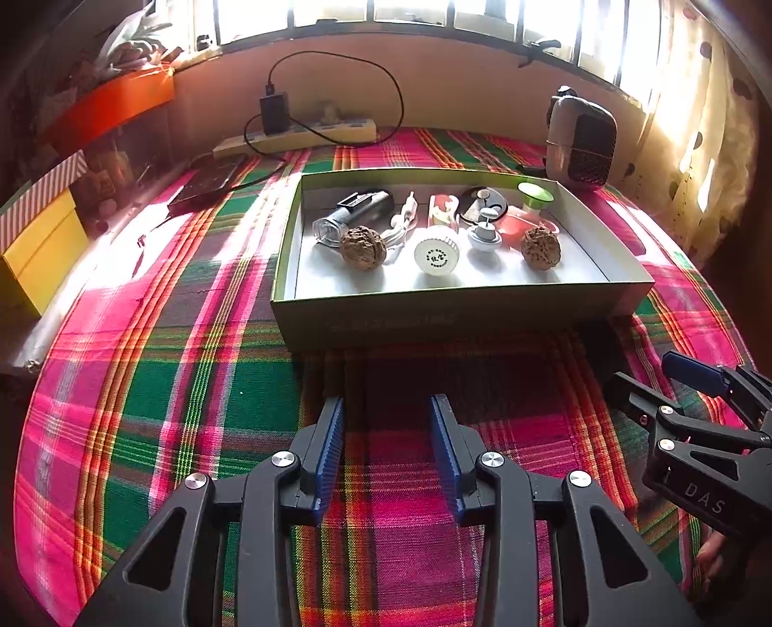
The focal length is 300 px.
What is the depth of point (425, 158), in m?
0.334
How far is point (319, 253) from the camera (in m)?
0.195
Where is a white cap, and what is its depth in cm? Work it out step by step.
Pixel: (436, 251)
Endpoints: (436, 225), (436, 275)
Apparent span = 275 - 225 = 50 px
Actual span: about 3.1 cm
Distance = focal length * actual span / apparent span = 300 * 3.1 / 50 = 18.6 cm
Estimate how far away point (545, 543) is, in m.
0.086
